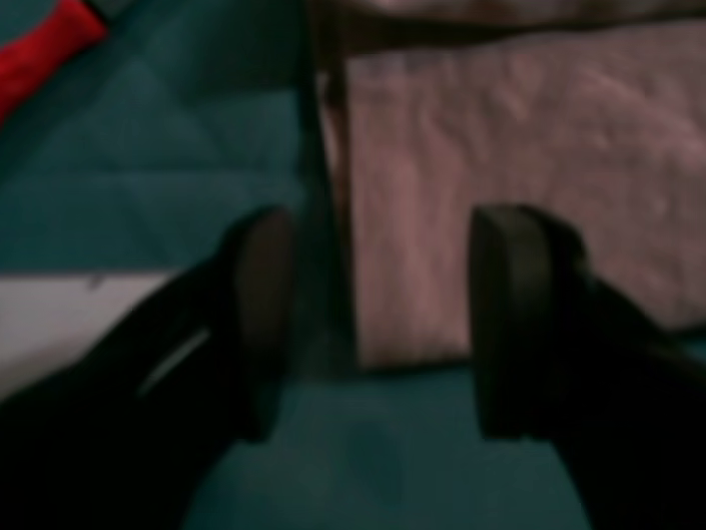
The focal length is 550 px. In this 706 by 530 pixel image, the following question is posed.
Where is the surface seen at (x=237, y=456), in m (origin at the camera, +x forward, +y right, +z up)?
(0.167, -0.035, -0.059)

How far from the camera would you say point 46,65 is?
19.7 centimetres

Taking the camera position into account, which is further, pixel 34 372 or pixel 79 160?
pixel 79 160

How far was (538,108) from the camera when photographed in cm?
17.5

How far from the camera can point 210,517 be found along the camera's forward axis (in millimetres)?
164

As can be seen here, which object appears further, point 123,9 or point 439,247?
point 123,9

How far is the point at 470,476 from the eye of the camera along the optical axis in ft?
0.511

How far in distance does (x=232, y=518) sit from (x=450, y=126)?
0.140m

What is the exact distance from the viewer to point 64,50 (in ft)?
0.647

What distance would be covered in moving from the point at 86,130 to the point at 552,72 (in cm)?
15.9

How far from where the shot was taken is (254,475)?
165 millimetres

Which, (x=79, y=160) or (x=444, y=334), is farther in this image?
(x=79, y=160)

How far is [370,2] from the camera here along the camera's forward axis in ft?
0.625

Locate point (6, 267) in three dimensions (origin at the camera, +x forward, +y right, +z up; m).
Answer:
(0.191, -0.115, -0.001)

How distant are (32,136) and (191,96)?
0.058 metres

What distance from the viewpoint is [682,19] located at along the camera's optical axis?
17.7 centimetres

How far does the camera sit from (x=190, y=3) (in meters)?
0.204

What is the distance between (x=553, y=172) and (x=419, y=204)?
0.044 m

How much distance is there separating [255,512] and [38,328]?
0.084 metres

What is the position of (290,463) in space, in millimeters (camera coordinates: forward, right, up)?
(164, -18, -60)

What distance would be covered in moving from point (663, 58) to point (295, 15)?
0.125m
